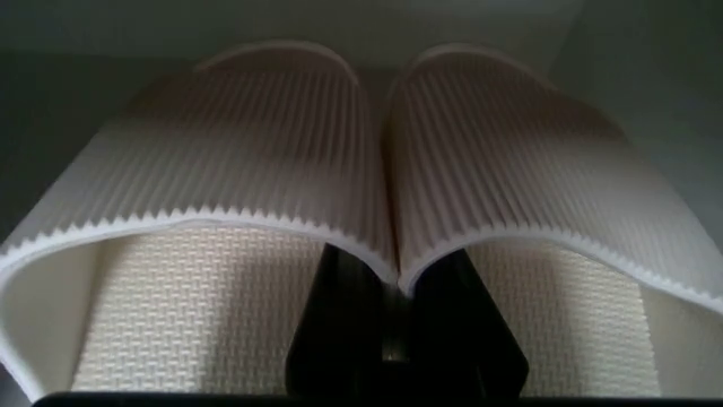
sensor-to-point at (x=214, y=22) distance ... 26.0cm
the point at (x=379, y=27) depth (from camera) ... 26.5cm
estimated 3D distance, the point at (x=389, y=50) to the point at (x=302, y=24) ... 6.6cm
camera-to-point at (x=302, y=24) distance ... 26.3cm
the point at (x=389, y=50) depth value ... 27.5cm
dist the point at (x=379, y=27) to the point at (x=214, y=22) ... 11.7cm
